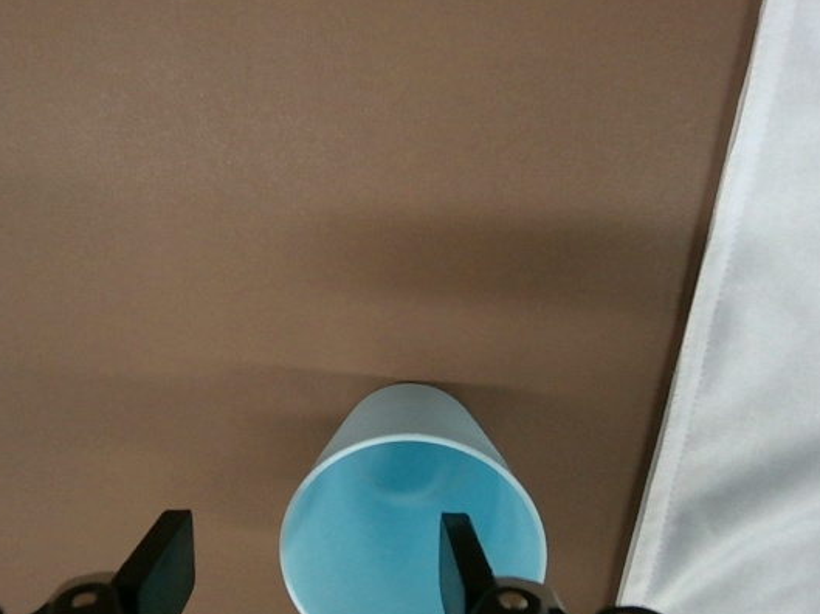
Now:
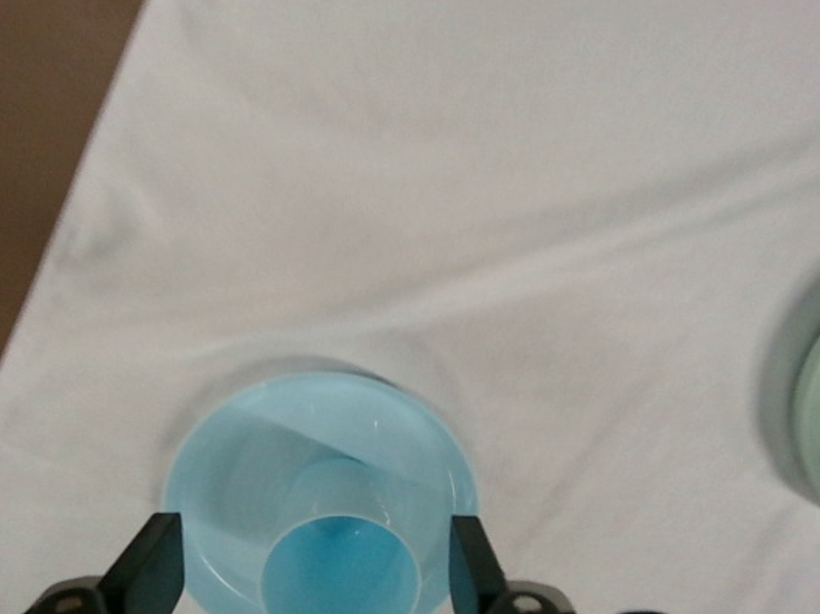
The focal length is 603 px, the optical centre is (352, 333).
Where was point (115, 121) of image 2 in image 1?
[731, 213]
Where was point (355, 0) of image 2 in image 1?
out of view
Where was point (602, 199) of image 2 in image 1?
out of view
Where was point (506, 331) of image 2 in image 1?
out of view
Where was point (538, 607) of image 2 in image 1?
on the gripper
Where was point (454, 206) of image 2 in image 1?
out of view
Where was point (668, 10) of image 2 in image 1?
out of view
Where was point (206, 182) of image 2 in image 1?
out of view
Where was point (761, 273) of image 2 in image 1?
out of view
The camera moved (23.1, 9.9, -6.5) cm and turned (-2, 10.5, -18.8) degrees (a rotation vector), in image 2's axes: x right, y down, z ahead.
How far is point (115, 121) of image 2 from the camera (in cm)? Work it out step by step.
Match in image 1: (731, 213)
Lens distortion: small
Without the rotation = (731, 213) rotated by (2, -10.5, 18.8) degrees = (613, 304)
Parallax in x = 613 - 115 = 498 px
Pixels from centre = 613 - 352 = 261 px
Depth = (focal length * move right - pixels from centre * move ahead) / parallax = (603 * 23.1 - 261 * (-6.5)) / 498 = (13929.3 - (-1696.5)) / 498 = 15625.8 / 498 = 31.4 cm
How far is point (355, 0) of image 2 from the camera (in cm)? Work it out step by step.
Match in image 1: out of view, so can't triangulate
Estimated depth: about 30.0 cm
